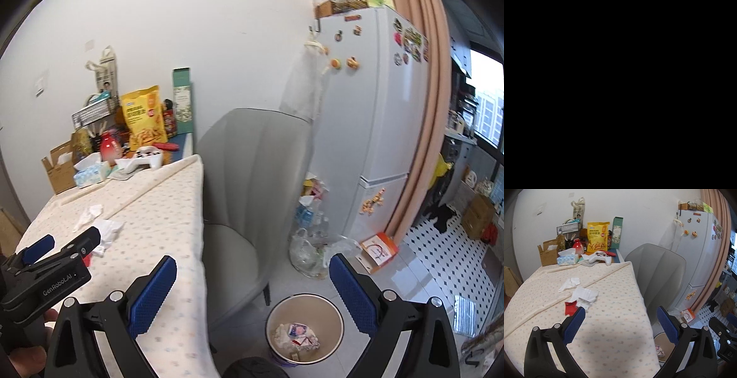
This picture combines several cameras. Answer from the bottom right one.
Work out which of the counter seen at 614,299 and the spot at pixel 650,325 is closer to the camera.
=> spot at pixel 650,325
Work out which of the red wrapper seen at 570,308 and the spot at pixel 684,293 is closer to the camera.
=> red wrapper seen at 570,308
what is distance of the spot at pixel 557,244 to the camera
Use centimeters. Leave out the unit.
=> 47.1
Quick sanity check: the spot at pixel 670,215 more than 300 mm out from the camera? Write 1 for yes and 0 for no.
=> 1
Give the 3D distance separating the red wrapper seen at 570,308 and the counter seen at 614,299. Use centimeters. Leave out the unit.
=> 16.7
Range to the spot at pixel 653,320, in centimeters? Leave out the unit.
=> 54.2
